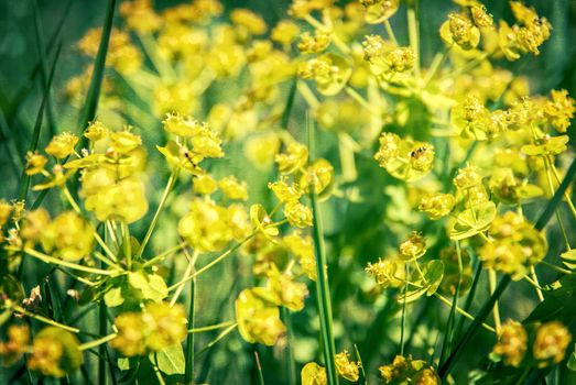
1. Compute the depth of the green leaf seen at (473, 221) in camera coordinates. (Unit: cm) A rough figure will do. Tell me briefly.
26 cm from the camera.
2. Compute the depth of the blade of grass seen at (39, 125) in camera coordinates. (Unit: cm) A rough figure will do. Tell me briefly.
28 cm from the camera.
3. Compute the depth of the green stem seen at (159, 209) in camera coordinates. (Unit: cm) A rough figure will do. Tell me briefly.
26 cm from the camera.
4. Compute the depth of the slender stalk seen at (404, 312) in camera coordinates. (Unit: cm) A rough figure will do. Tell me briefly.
26 cm from the camera.
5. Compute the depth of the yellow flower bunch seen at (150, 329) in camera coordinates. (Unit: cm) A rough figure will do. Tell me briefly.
23 cm from the camera.
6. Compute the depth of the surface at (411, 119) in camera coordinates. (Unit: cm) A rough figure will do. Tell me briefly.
33 cm from the camera.
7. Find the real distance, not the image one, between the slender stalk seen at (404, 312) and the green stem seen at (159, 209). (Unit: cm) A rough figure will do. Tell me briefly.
Somewhere around 8 cm.
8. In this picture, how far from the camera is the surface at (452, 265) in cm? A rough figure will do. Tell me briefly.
Maybe 29 cm.
